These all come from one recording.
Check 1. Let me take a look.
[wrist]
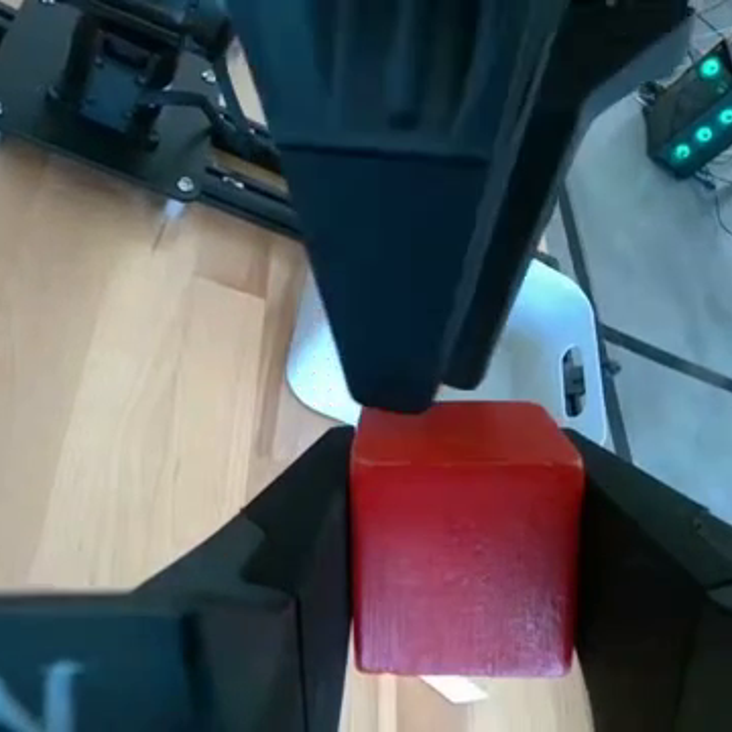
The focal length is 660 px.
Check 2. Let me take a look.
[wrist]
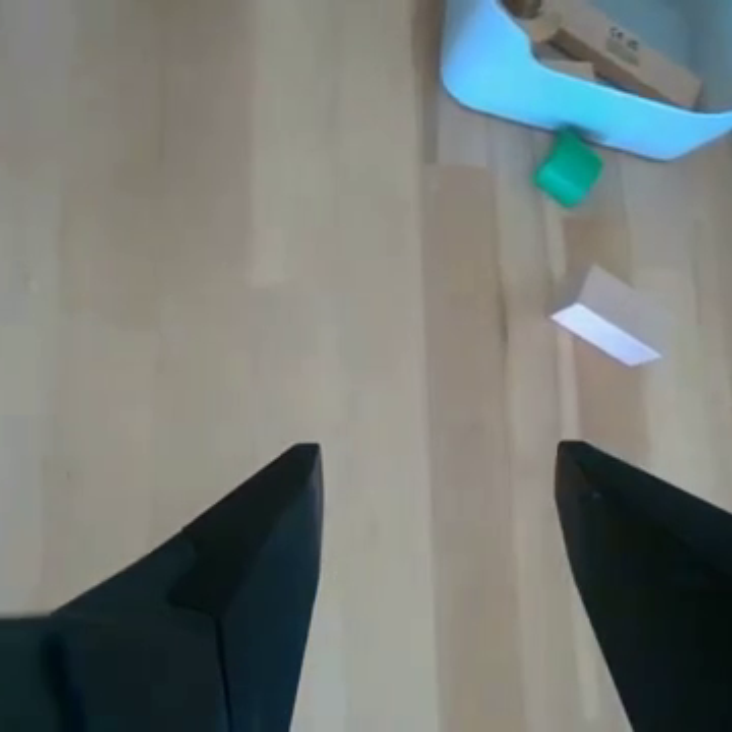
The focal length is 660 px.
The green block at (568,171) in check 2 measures 3.3 cm across.
